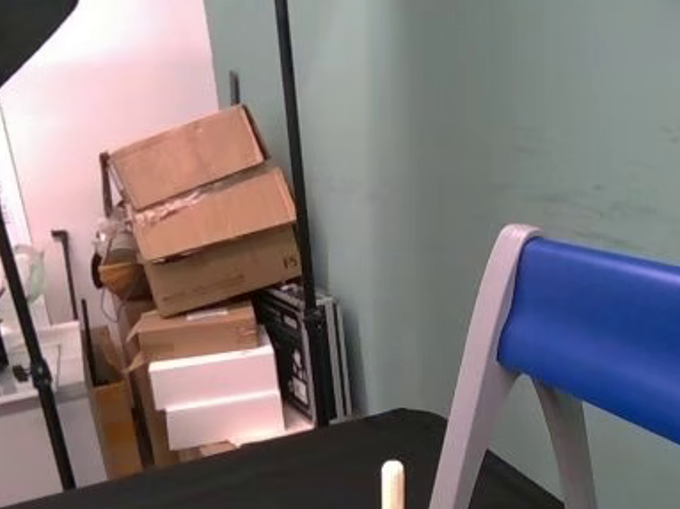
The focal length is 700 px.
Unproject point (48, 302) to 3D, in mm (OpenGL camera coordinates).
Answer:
(-1036, -174, -2495)

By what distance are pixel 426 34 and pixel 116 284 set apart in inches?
50.51

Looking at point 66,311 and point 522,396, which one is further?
point 66,311

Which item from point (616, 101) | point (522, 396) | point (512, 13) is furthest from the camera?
point (522, 396)

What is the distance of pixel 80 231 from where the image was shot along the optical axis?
8.347 feet

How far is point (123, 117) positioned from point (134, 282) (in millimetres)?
720

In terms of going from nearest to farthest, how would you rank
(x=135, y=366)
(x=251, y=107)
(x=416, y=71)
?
(x=416, y=71) < (x=135, y=366) < (x=251, y=107)

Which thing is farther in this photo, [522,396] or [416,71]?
[416,71]

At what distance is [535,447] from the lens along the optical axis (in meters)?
1.09

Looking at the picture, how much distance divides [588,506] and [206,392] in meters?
1.37

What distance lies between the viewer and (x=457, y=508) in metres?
0.38

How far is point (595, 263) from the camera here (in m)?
0.33

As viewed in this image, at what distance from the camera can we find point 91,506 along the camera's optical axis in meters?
0.64

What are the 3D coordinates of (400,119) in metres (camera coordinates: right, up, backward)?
(0.113, 0.249, -1.344)

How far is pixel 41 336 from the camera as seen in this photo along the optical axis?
57.00 inches

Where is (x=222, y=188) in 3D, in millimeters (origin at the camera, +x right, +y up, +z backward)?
(-289, 158, -1760)

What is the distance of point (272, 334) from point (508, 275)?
1540mm

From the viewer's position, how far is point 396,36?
4.296 ft

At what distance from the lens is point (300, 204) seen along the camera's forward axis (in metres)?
1.10

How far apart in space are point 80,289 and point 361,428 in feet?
6.71

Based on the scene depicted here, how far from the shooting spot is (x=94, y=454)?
1198 millimetres

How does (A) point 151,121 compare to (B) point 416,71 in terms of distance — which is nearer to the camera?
(B) point 416,71

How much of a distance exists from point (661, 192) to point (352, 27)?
847 mm
